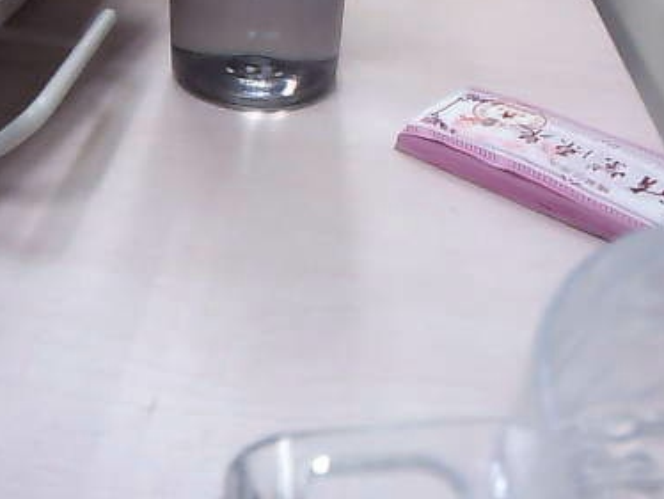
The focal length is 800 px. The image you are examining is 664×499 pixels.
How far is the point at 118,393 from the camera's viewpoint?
7.90 inches

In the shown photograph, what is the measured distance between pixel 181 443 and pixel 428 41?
0.26 metres

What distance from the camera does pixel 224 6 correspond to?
0.30 m

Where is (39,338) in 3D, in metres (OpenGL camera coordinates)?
(-0.077, -0.023, -0.213)

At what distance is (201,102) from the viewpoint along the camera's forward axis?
0.32 m

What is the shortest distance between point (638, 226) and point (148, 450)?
174 millimetres

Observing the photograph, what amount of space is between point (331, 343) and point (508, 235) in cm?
8.3

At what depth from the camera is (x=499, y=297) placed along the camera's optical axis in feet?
0.81

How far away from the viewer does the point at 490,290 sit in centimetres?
24.8

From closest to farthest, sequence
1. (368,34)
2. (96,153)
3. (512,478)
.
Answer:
(512,478) < (96,153) < (368,34)

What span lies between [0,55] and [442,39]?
20.4 centimetres

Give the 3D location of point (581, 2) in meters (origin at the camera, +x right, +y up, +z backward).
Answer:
(0.141, 0.140, -0.455)

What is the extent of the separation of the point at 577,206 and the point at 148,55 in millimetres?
193

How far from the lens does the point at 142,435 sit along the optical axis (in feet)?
0.63

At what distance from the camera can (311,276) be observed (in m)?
0.24

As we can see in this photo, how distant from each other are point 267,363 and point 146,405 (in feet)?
0.11

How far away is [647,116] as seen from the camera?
35.2 centimetres

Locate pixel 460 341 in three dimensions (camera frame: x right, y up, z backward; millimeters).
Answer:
(36, -26, -228)

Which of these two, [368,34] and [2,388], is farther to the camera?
[368,34]

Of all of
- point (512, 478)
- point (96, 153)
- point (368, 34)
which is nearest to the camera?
point (512, 478)

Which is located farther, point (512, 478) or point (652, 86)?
point (652, 86)

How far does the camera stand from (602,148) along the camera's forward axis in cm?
30.7

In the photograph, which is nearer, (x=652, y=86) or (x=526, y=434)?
(x=526, y=434)
